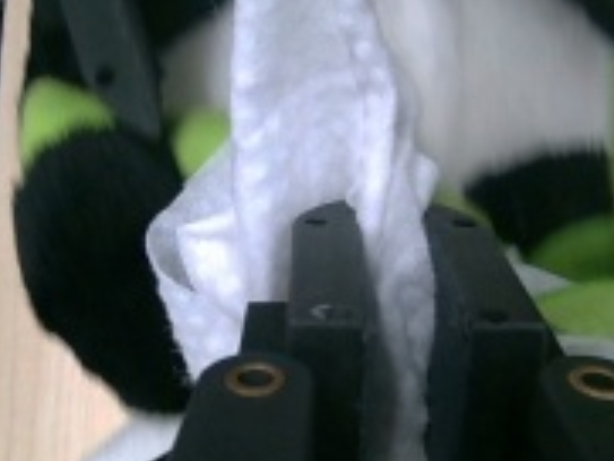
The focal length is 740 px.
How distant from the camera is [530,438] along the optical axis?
0.227ft

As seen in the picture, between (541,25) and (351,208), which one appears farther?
(541,25)

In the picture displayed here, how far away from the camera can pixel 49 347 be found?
0.722 feet

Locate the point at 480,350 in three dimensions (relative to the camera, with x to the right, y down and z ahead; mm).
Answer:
(16, 11, 68)

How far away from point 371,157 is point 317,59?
13 mm

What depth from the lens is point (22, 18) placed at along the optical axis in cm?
24.6

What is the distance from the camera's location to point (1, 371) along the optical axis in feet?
0.718

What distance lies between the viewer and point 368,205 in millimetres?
86

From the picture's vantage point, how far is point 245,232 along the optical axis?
0.086 meters

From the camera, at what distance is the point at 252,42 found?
0.083 meters

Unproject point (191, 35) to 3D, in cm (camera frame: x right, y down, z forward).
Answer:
(-1.9, -3.3, 12.3)

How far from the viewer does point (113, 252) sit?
0.122 m

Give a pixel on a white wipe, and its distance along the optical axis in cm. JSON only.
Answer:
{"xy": [320, 140], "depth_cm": 8.6}

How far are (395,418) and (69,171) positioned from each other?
0.066 meters

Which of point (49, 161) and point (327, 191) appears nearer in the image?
point (327, 191)

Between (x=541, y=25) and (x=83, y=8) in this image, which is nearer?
(x=83, y=8)

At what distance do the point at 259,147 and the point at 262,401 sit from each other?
3.2 cm

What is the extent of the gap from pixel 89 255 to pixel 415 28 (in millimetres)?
69
